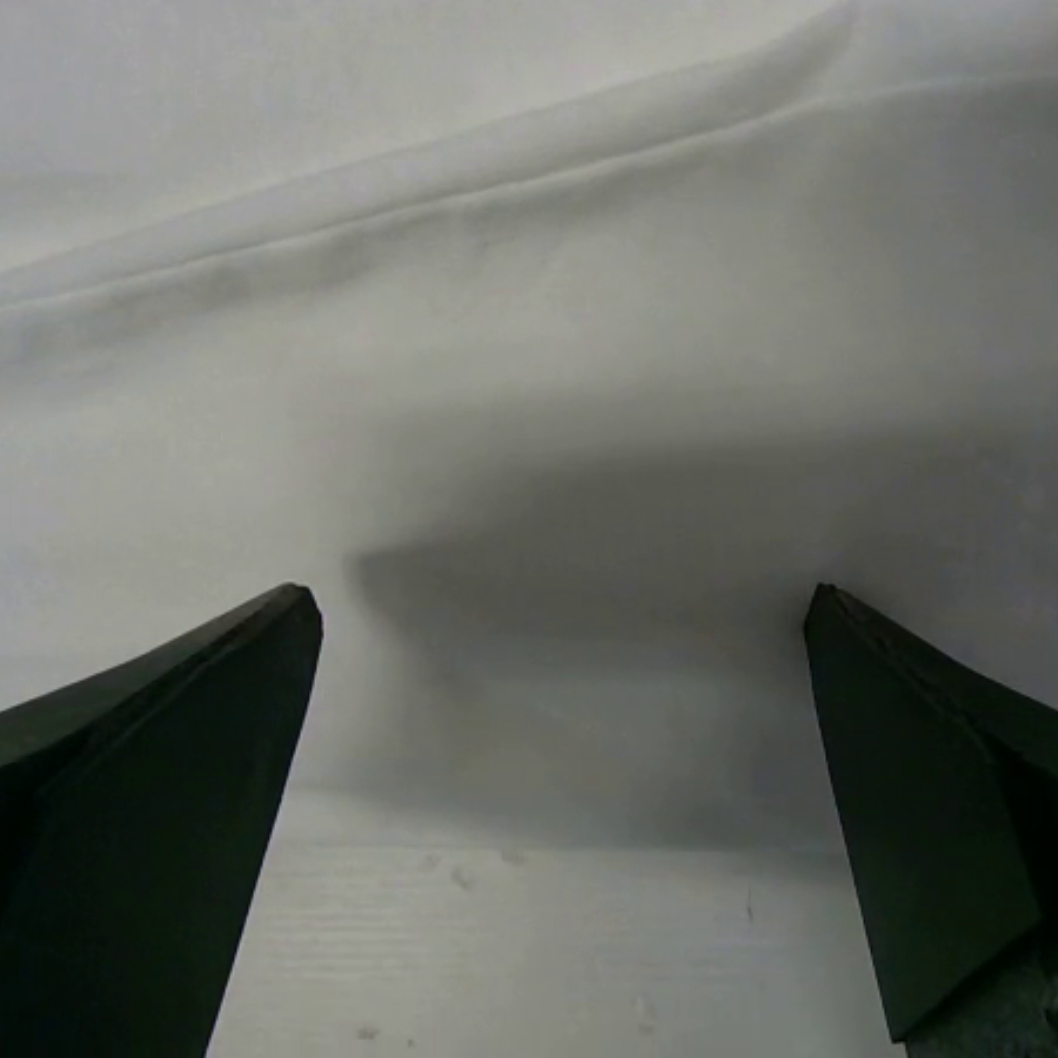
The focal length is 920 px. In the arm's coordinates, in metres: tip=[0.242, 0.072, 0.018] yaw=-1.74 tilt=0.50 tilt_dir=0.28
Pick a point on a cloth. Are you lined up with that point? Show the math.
Cloth: at (932, 301)
Going straight down, the gripper lands at: (578, 581)
Gap right in the image ≈ 0.050 m
Gap up in the image ≈ 0.051 m
Image right, in the arm's axes = (cos(yaw), sin(yaw)) = (cos(-1.74), sin(-1.74)) = (-0.168, -0.986)
Image up, in the arm's axes = (-sin(yaw), cos(yaw)) = (0.986, -0.168)
Move = gap right * image right + gap up * image up = 0.050 * (-0.168, -0.986) + 0.051 * (0.986, -0.168) = (0.042, -0.058) m
Target = tip + move = (0.242, 0.072) + (0.042, -0.058) = (0.284, 0.014) m
Length of the move = sqrt(0.042^2 + (-0.058)^2) = 0.072 m
Lined up (within 0.02 m)? 0.072 >= 0.02, so no
